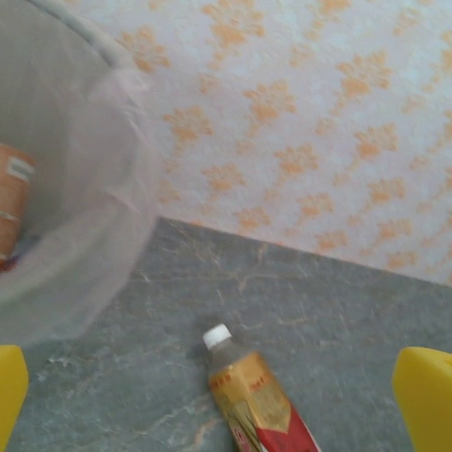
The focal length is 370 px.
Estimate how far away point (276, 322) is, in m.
0.510
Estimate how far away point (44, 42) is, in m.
0.263
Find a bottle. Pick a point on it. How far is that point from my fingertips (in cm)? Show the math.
Where the fingertips would meet: at (209, 363), depth: about 9.4 cm
Bottle: at (264, 421), depth: about 36.2 cm
Ahead = object depth - fingertip depth = 36.2 - 9.4 = 26.8 cm
Right of the fingertips: about 5.7 cm
Down from the fingertips: about 15.7 cm
Total distance = sqrt(ahead^2 + right^2 + down^2) = sqrt(26.8^2 + 5.7^2 + 15.7^2) = 31.6 cm
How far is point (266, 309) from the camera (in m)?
0.516
